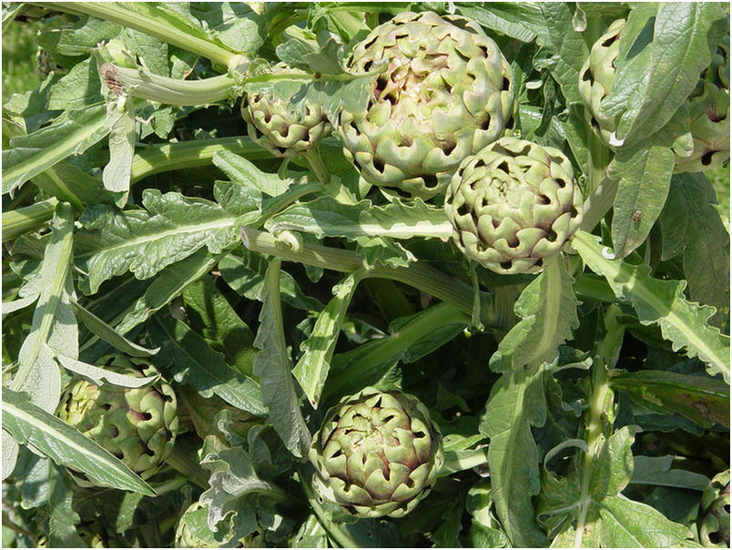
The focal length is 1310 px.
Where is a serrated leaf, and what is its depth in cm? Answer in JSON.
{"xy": [51, 319], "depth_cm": 91.0}
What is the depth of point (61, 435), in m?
0.85
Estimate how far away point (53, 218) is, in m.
0.94
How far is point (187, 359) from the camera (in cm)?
98.6
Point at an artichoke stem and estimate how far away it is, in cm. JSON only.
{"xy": [358, 261], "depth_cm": 90.0}
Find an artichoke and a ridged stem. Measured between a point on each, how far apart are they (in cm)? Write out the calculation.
Artichoke: pixel (426, 101), depth ≈ 78.1 cm
Ridged stem: pixel (169, 86), depth ≈ 85.3 cm
Difference in the image plane ≈ 16.5 cm
Depth difference = 85.3 - 78.1 = 7.2 cm
Straight-line distance = √(difference in the image plane² + depth difference²) = √(16.5² + 7.2²) = 18.0 cm
